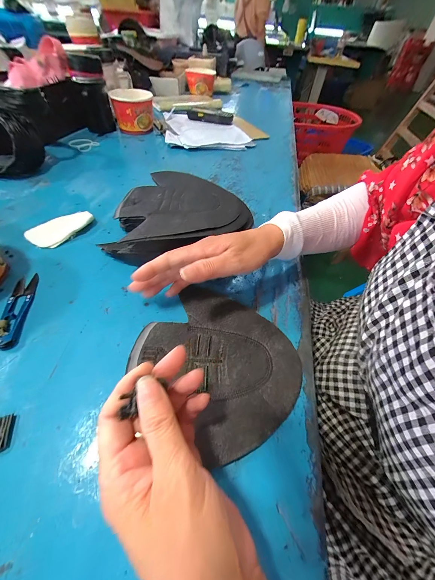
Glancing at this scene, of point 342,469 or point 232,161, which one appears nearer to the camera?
point 342,469

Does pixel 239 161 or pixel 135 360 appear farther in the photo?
pixel 239 161

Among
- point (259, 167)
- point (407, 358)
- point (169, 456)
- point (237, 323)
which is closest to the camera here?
point (169, 456)

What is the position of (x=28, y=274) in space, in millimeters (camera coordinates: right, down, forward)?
(-251, -20, 304)

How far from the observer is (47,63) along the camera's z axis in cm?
55.0

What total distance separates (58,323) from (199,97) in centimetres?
101.5

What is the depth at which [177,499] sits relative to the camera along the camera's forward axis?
11.1 cm

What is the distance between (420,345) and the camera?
0.144 meters

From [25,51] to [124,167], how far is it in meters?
1.166

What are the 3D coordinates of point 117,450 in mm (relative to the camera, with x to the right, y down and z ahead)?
(-60, 96, 137)

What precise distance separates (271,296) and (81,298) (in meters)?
0.247

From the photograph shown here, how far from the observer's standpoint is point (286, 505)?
6.97 inches

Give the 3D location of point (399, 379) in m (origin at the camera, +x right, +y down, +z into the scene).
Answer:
(0.127, 0.063, 0.159)

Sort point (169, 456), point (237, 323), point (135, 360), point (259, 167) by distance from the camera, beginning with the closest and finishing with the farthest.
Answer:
1. point (169, 456)
2. point (135, 360)
3. point (237, 323)
4. point (259, 167)

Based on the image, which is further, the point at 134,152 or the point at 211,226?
the point at 134,152

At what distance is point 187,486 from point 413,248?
0.766 ft

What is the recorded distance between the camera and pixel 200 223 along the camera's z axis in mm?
294

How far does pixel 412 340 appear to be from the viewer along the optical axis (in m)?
0.152

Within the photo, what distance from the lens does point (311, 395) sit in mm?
232

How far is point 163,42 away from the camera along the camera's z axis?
1.058 meters

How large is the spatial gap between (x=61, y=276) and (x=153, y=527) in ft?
0.977

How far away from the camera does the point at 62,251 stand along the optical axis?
1.101 ft

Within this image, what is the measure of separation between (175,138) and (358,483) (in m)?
0.752
